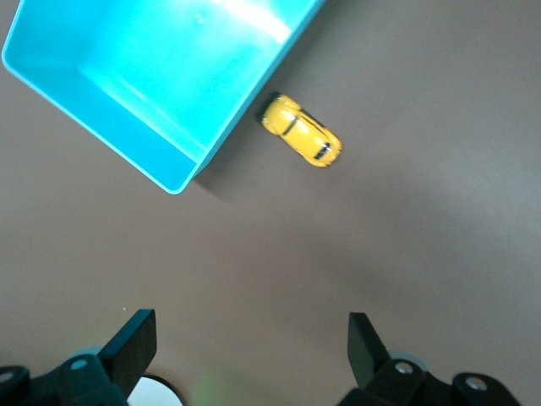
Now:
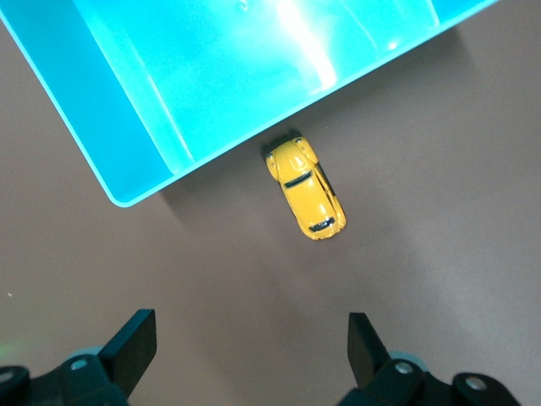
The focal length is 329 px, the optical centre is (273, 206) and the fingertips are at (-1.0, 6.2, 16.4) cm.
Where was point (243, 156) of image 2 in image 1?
[245, 130]
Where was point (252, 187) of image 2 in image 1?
[261, 149]
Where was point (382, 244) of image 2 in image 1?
[378, 149]
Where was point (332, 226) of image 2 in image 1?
[331, 149]
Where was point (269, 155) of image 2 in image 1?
[263, 118]
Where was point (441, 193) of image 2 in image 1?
[405, 89]
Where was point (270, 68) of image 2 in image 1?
[237, 55]
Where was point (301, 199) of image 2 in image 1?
[299, 139]
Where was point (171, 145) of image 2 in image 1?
[190, 147]
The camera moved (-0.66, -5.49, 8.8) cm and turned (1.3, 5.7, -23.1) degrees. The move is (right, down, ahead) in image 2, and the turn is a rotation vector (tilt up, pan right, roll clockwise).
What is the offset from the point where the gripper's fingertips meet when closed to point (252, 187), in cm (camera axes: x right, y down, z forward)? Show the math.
Same point in image 1: (261, 149)
Lens distortion: small
Without the rotation = (261, 149) rotated by (-1.3, -5.7, 23.1) degrees = (251, 150)
Shift in y = 150 - 187 = -37 px
Pixels from centre = 150 - 206 = -56 px
Depth = (focal length * move down - pixels from centre * move ahead) / shift = (329 * (-5.49) - (-56) * 8.8) / (-37) = (-1806.21 - (-492.8)) / (-37) = -1313.41 / (-37) = 35.5 cm
Right of the camera = (x - centre x) * depth / focal length = (252 - 273) * 35.5 / 329 = -2.3 cm
Down from the camera = (y - centre y) * depth / focal length = (187 - 206) * 35.5 / 329 = -2.1 cm
From the fingertips = (right, down, depth) - fingertips = (-2.3, -2.1, 35.5) - (-1.0, 6.2, 16.4) = (-1.3, -8.3, 19.1) cm
If I closed now, would that point be between the fingertips? no
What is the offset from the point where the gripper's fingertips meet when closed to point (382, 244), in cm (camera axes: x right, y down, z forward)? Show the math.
Same point in image 1: (378, 149)
Lens distortion: small
Without the rotation = (378, 149) rotated by (-1.3, -5.7, 23.1) degrees = (355, 196)
Shift in y = 196 - 244 = -48 px
Pixels from centre = 196 - 206 = -10 px
Depth = (focal length * move down - pixels from centre * move ahead) / shift = (329 * (-5.49) - (-10) * 8.8) / (-48) = (-1806.21 - (-88)) / (-48) = -1718.21 / (-48) = 35.8 cm
Right of the camera = (x - centre x) * depth / focal length = (382 - 273) * 35.8 / 329 = 11.9 cm
Down from the camera = (y - centre y) * depth / focal length = (244 - 206) * 35.8 / 329 = 4.1 cm
From the fingertips = (right, down, depth) - fingertips = (11.9, 4.1, 35.8) - (-1.0, 6.2, 16.4) = (12.9, -2.1, 19.4) cm
If I closed now, would that point be between the fingertips? no
